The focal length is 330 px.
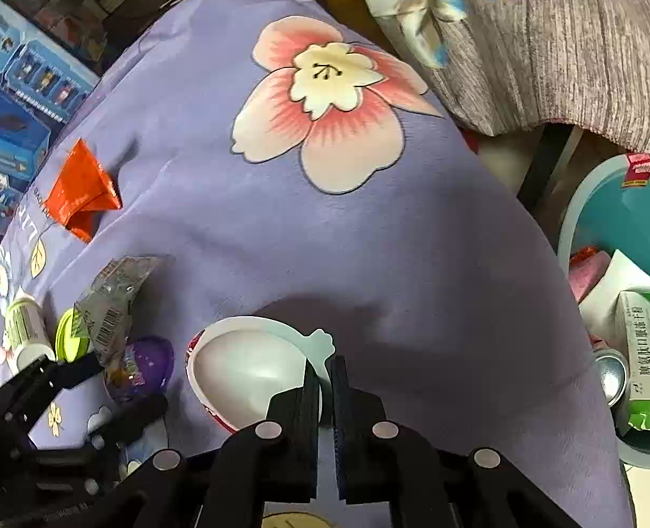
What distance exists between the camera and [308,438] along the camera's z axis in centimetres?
7.5

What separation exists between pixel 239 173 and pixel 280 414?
15.6cm

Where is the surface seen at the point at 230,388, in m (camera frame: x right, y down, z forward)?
(-0.041, 0.053, 0.129)

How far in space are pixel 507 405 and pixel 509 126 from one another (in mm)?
371

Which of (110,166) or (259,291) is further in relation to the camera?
(110,166)

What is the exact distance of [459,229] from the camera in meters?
0.132

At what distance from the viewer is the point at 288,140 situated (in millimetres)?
188

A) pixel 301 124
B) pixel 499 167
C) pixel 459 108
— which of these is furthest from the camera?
pixel 499 167

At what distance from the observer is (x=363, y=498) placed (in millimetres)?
61

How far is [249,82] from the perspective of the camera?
8.10 inches

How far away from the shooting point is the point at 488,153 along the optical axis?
2.140 ft

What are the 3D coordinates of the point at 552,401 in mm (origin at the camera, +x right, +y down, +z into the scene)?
(91, 52, 98)

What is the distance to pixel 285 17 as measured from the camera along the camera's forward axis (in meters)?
0.204

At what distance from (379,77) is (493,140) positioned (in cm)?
63.6

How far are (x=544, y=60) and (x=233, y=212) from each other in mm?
284

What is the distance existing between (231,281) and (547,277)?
15.9 cm

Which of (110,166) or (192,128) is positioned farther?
(110,166)

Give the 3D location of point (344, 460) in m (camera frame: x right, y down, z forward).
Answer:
(0.005, 0.046, 0.067)

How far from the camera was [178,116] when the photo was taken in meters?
0.251

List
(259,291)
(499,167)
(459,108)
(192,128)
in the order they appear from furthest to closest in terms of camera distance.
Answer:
1. (499,167)
2. (459,108)
3. (192,128)
4. (259,291)

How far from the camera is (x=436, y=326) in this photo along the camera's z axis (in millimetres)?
125

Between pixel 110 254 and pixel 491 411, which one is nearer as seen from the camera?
pixel 491 411

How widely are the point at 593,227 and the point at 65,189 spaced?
48.5 centimetres
